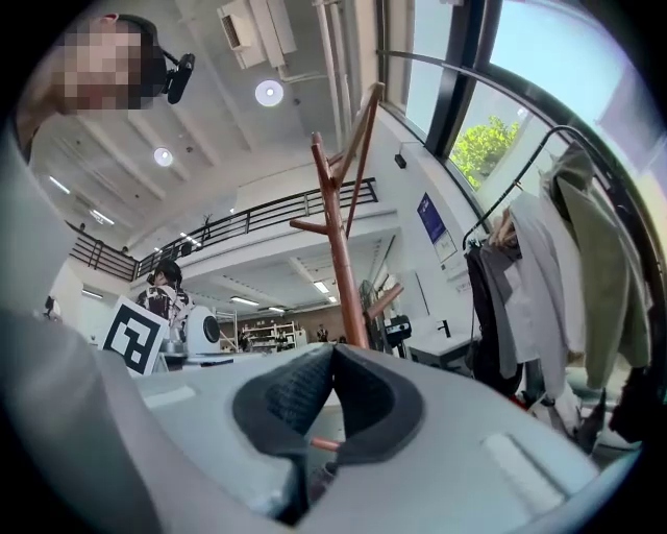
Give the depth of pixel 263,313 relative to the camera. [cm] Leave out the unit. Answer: 481.1
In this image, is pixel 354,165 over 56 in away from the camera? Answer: yes
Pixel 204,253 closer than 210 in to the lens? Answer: yes
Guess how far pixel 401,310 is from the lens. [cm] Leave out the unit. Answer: 200.2
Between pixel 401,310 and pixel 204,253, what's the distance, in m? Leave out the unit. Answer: 3.539
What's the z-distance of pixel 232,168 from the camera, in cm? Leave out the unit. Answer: 354.2
